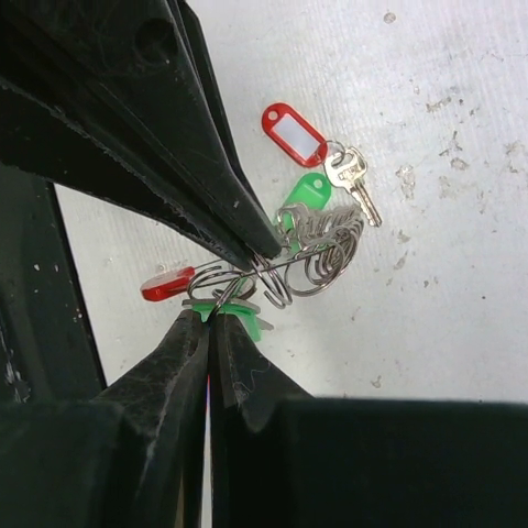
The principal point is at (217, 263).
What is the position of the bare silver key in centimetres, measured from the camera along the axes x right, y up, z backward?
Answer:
(8.1, 6.3, -30.3)
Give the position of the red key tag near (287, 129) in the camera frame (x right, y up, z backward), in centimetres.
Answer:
(4.5, 8.6, -30.5)
